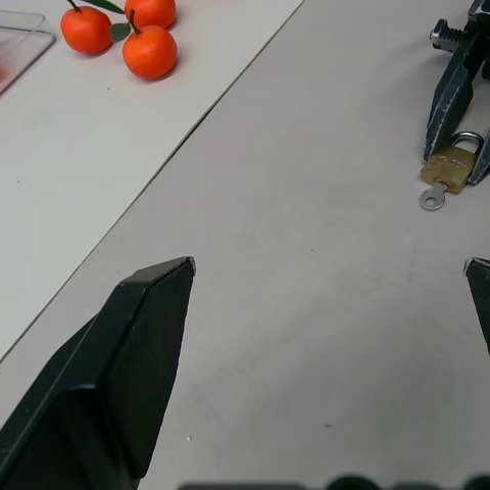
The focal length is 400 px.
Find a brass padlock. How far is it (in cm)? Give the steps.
Position in the image: (448, 168)
Edges: (429, 160), (467, 179)
Size in the image = √((467 - 429)² + (179 - 160)²) = 42 px
Physical size ≈ 2.3 cm
Distance = focal length · physical size / size in the image = 400 · 2.3 / 42 = 21.9 cm
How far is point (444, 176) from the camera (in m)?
0.217
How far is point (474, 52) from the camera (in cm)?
22.6
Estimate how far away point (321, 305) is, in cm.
20.1
